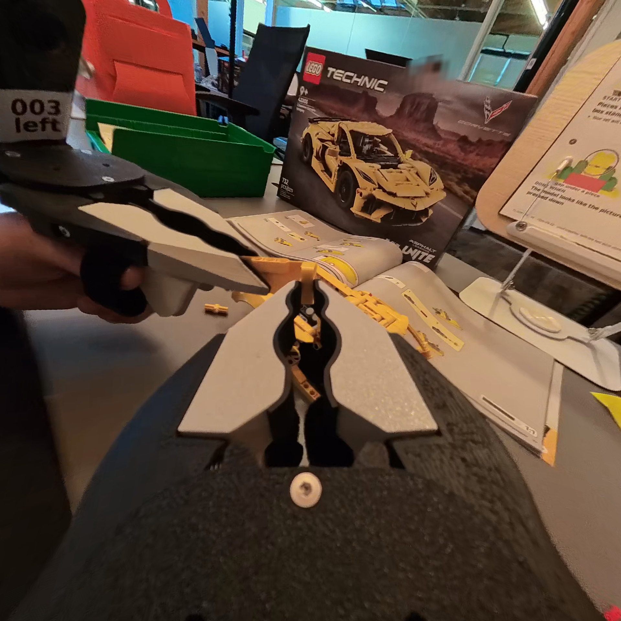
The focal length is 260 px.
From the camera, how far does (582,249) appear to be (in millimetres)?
297

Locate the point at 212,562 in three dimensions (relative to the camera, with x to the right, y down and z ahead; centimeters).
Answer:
(-1.5, 4.0, 4.1)

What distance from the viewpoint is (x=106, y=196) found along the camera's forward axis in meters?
0.15

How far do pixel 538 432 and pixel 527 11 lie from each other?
193.39 inches

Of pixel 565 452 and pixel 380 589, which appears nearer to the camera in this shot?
pixel 380 589

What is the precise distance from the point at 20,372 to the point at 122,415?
0.07 m

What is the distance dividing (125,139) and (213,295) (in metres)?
0.29

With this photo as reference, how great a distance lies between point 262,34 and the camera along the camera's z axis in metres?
1.20

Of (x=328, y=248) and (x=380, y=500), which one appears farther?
(x=328, y=248)

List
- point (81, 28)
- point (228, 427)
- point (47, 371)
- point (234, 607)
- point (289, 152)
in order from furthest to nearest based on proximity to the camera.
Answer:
point (289, 152), point (47, 371), point (81, 28), point (228, 427), point (234, 607)

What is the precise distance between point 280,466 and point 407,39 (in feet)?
16.15

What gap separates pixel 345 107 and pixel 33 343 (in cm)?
54.1

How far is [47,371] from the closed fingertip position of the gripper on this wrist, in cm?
21.2

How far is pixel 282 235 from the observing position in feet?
1.51

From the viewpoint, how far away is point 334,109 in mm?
471

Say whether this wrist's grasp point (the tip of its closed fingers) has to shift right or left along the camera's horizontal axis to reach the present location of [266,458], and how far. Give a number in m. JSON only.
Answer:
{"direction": "left", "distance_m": 0.030}

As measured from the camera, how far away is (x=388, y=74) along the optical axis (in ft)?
1.34

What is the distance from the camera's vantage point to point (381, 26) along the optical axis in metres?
3.47

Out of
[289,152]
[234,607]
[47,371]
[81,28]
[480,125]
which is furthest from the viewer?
[289,152]

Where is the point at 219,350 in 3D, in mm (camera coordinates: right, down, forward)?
(-31, 14, 88)

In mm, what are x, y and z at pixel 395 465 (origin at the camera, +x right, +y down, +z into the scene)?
(20, 36, 60)

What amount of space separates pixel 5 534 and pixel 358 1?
19.379 ft

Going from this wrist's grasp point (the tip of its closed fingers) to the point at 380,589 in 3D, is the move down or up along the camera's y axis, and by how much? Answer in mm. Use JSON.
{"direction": "down", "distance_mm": 57}

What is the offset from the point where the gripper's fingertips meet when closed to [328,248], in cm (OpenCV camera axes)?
(2.9, -8.3, 26.3)

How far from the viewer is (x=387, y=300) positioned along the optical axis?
33.3 cm

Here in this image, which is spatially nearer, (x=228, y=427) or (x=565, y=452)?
(x=228, y=427)

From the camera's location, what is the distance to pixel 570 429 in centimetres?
27.2
